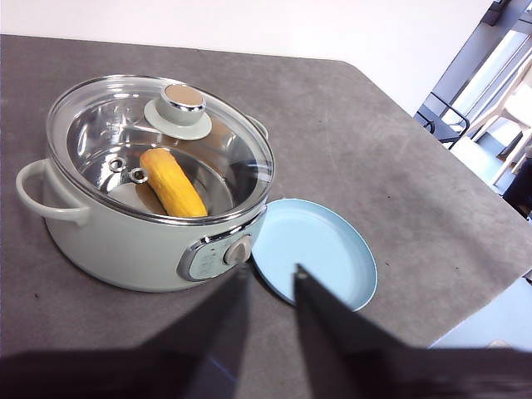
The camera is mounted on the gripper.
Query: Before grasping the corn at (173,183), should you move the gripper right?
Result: no
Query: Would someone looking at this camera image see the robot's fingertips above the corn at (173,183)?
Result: no
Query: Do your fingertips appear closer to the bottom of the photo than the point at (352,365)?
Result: no
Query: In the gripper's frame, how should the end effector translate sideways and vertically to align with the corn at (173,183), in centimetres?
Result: 11.6 centimetres to the left; 6.5 centimetres down
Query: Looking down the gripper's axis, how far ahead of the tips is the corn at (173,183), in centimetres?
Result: about 30.7 centimetres
